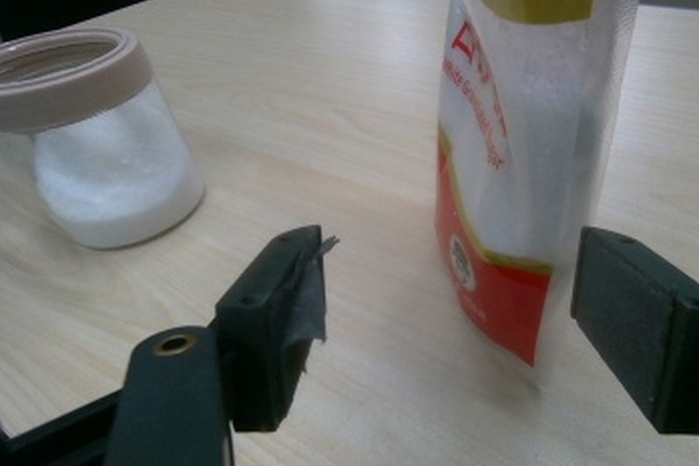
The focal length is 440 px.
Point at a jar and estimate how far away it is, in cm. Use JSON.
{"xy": [109, 135], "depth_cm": 20.6}
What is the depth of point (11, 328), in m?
0.204
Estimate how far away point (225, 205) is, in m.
0.261
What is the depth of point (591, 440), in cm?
15.1
